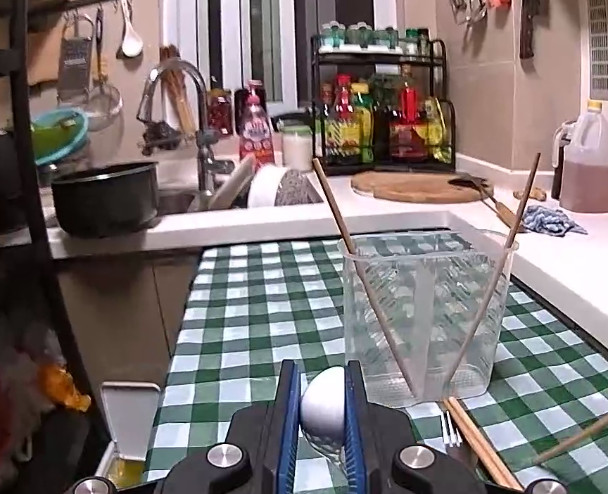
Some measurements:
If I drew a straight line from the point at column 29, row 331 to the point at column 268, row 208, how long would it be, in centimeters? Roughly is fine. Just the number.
58
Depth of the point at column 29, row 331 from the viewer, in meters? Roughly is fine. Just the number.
0.77
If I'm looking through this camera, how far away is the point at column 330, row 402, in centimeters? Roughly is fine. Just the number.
11
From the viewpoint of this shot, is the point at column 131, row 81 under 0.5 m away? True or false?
false
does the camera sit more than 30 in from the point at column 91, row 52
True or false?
true
